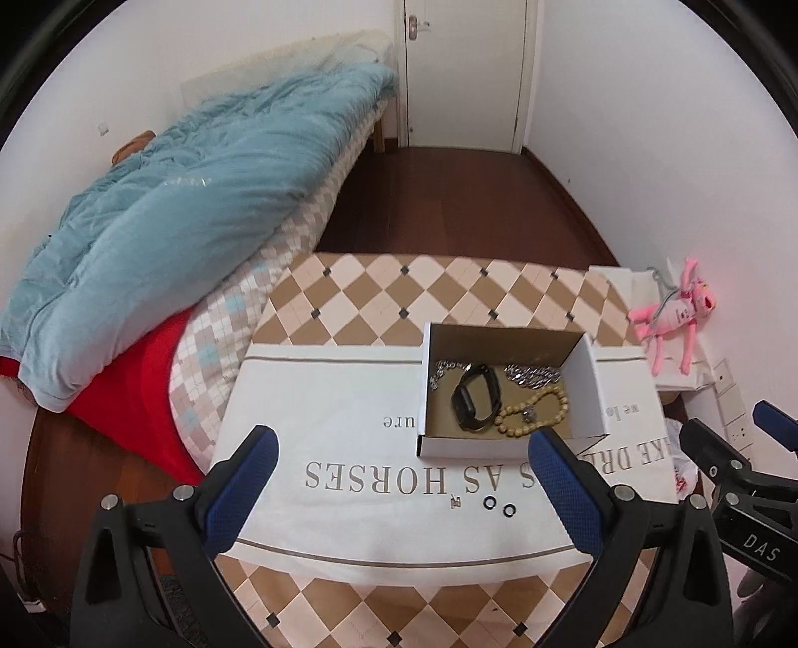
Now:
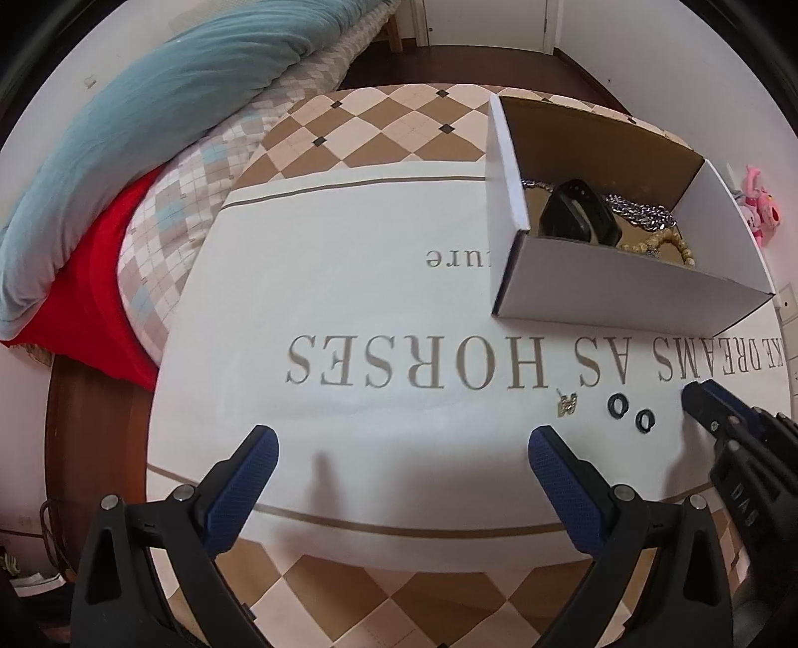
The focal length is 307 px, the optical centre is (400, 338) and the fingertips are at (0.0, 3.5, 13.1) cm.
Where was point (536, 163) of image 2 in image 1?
[455, 354]
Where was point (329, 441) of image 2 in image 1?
[328, 520]
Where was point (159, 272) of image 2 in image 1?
[204, 400]
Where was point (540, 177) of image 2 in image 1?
[459, 361]
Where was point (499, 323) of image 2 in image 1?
[421, 460]
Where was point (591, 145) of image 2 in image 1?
[493, 343]
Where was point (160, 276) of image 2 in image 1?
[205, 403]
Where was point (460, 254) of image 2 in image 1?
[402, 419]
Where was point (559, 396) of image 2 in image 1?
[450, 498]
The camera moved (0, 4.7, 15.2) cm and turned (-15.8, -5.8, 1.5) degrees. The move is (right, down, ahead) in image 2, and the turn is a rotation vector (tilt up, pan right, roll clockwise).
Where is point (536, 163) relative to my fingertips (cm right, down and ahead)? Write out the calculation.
Same point in image 1: (455, 354)
Lens distortion: too large to triangulate
Estimated depth ≈ 17.6 cm
Right of the camera ≈ 9.7 cm
Down from the camera ≈ -12.4 cm
Offset = (right, down, depth) − fingertips = (9.7, -12.4, 17.6) − (0.0, 3.5, 13.1) = (9.7, -15.9, 4.5) cm
Would closing now pinch that exact spot? no
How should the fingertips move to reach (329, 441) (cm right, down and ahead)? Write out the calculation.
Same point in image 1: (328, 520)
Lens distortion: too large to triangulate
Estimated depth ≈ 15.0 cm
Right of the camera ≈ -3.7 cm
Down from the camera ≈ 5.4 cm
Offset = (right, down, depth) − fingertips = (-3.7, 5.4, 15.0) − (0.0, 3.5, 13.1) = (-3.7, 1.9, 1.9) cm
Would closing now pinch that exact spot? no
